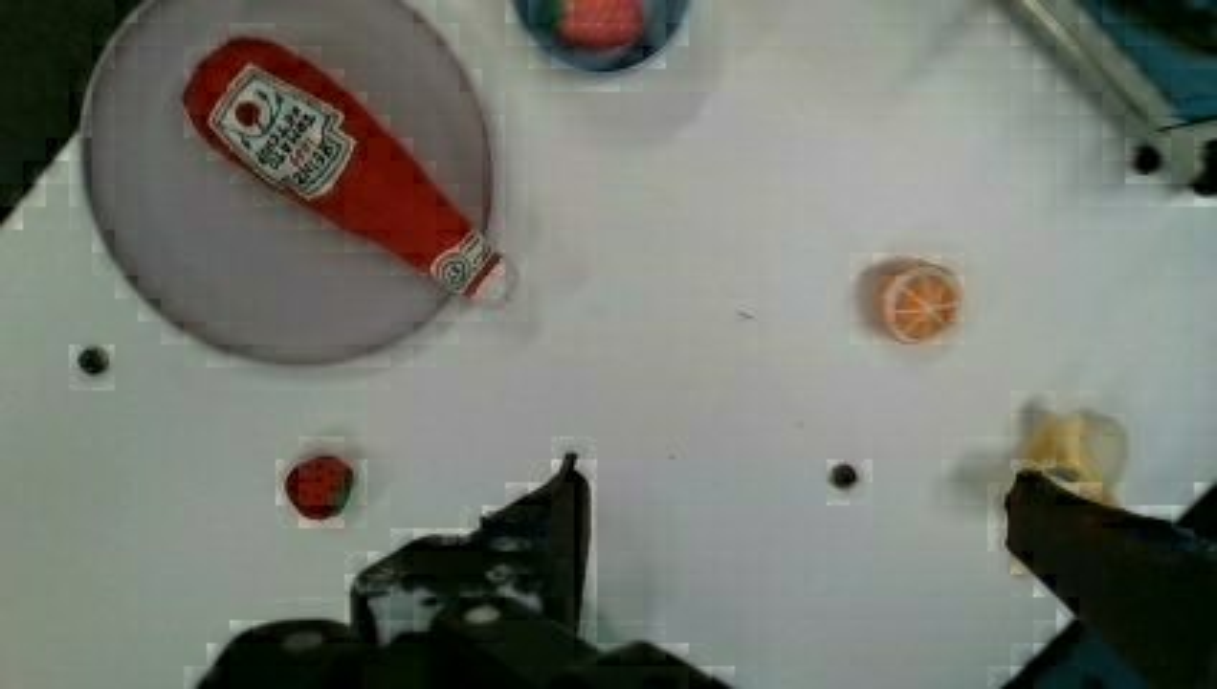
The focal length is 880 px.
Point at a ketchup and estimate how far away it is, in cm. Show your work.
Location: (271, 110)
Endpoints: (327, 216), (384, 130)
Apparent size = √((384 − 327)² + (216 − 130)²) = 103 px
Real size ≈ 5.8 cm
Distance from the camera = focal length × real size ÷ apparent size = 880 × 5.8 ÷ 103 = 49.6 cm
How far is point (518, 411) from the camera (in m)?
0.561
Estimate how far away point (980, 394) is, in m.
0.566
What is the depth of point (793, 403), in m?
0.566
